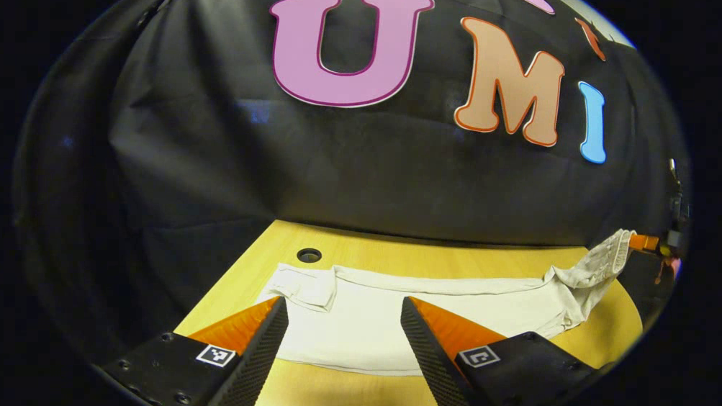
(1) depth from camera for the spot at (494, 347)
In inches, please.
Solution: 2.7 inches
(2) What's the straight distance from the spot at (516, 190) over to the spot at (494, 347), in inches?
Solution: 20.5 inches
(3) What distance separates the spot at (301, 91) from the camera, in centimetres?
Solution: 39.3 centimetres
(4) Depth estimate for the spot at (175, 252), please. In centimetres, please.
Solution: 47.7 centimetres
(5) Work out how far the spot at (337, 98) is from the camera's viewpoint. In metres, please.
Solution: 0.397 metres
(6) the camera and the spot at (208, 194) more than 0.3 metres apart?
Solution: yes
